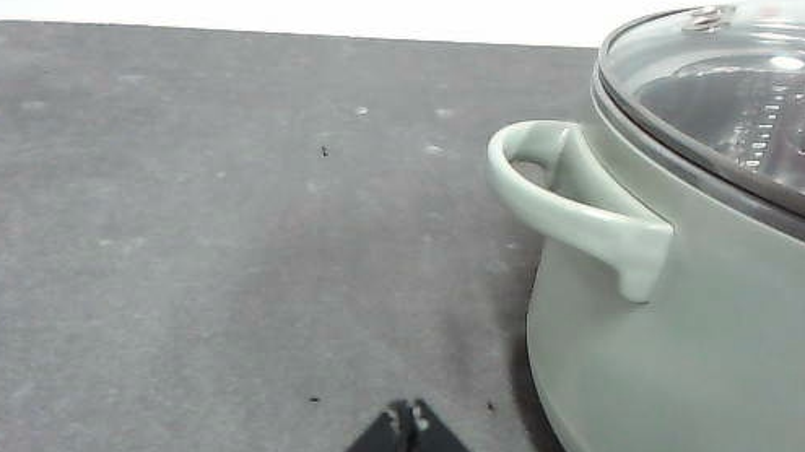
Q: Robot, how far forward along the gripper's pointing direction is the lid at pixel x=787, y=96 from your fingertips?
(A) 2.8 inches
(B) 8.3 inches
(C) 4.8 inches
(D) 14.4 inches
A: B
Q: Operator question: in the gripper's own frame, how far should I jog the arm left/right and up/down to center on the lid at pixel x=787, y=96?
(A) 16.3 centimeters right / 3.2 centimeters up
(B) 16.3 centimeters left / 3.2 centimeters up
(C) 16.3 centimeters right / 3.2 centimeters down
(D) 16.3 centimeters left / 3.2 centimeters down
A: A
